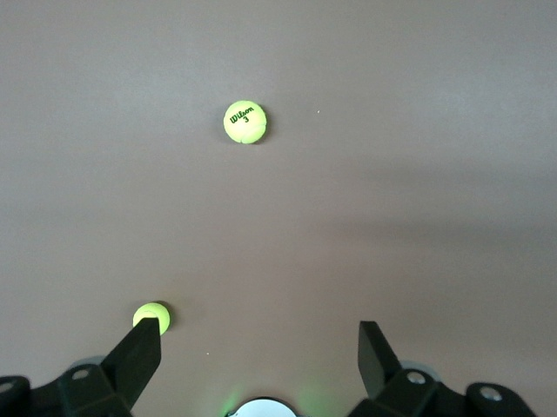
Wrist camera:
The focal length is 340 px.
Q1. Tell me how far into the scene the spot at pixel (459, 361) sits, measured from the camera.
a) 15.3cm b) 41.2cm c) 67.5cm d) 25.1cm
A1. c)

Q2. Is the spot at pixel (164, 270) further back in the scene than the spot at pixel (434, 106)?
a) Yes b) No
A2. a)

Q3. distance camera the spot at pixel (348, 397)
a) 145.2cm b) 71.0cm c) 101.5cm
A3. b)

